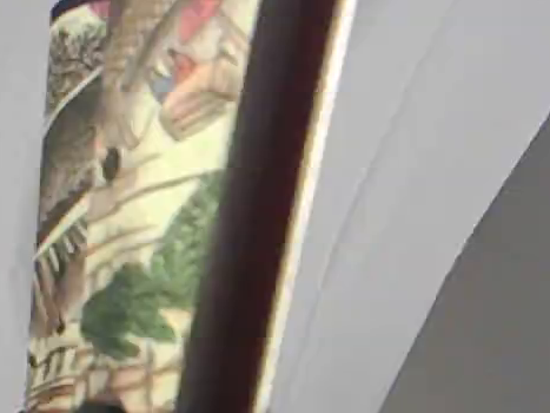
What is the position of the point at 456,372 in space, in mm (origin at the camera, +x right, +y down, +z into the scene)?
(559, 516, 3389)

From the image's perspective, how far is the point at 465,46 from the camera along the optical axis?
51.40 inches

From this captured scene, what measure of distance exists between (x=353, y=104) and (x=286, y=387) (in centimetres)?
53.6

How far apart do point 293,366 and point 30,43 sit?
685 mm

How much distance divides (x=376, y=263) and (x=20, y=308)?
506 mm

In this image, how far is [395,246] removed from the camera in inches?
59.61

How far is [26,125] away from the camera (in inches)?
49.46

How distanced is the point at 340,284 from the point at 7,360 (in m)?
0.493

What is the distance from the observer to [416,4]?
1.245 m

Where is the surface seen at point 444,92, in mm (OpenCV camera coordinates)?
(206, -140, 1346)

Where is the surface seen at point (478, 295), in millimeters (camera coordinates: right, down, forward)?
(599, 265, 3247)

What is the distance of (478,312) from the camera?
3278 mm

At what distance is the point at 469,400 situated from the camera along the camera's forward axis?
3.479 m

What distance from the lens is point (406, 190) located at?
1446 millimetres

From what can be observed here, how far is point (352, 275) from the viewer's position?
1.531 m

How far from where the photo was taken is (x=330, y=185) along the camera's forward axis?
139.7cm
